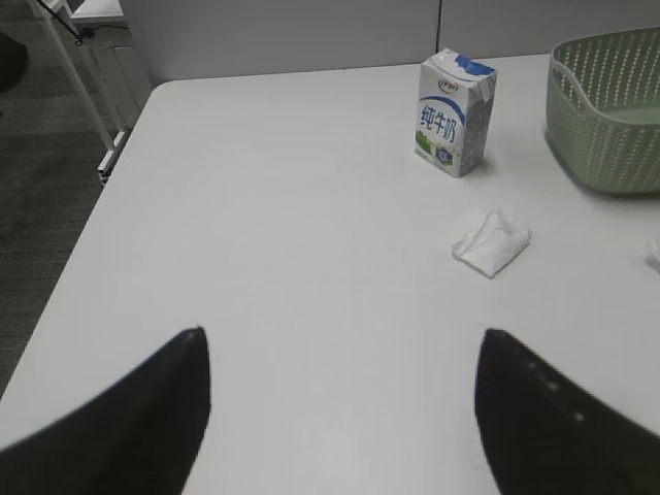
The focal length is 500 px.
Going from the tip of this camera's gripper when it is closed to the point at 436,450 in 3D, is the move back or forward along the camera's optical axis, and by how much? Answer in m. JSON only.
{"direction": "forward", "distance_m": 0.208}

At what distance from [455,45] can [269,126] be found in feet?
0.866

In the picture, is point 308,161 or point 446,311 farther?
point 308,161

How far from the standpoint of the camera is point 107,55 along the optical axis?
3.613ft

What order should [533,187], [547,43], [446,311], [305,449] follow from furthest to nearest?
1. [547,43]
2. [533,187]
3. [446,311]
4. [305,449]

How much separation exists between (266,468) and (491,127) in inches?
16.65

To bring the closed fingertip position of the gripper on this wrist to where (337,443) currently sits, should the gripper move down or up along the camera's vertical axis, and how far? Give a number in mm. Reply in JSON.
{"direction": "down", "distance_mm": 106}

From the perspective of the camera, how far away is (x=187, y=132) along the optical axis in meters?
0.591

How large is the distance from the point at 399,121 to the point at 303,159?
0.417ft

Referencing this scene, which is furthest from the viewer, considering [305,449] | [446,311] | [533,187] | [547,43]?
[547,43]

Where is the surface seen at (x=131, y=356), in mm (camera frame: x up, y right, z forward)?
(-94, -154, 389)

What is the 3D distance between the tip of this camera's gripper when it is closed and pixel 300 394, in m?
0.255

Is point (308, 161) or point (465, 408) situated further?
point (308, 161)

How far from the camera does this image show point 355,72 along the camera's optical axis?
671 mm

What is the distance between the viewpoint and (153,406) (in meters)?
0.088

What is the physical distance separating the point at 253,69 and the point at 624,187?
459 mm

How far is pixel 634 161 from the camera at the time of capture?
0.424 m

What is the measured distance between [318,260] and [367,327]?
0.269ft

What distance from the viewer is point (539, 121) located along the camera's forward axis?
1.871 feet

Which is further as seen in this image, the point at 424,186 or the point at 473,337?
the point at 424,186

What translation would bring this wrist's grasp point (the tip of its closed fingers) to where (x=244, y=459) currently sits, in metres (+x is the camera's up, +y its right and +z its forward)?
(-0.115, -0.060, 0.212)

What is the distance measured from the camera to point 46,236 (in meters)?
1.396

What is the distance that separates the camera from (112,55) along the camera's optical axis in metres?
1.097

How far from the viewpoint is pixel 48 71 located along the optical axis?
2.032 metres

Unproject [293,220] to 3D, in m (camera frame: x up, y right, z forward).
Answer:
(0.013, -0.038, 0.484)

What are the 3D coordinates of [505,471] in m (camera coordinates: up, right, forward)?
(-0.047, 0.034, 0.101)

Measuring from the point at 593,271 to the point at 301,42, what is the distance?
437mm
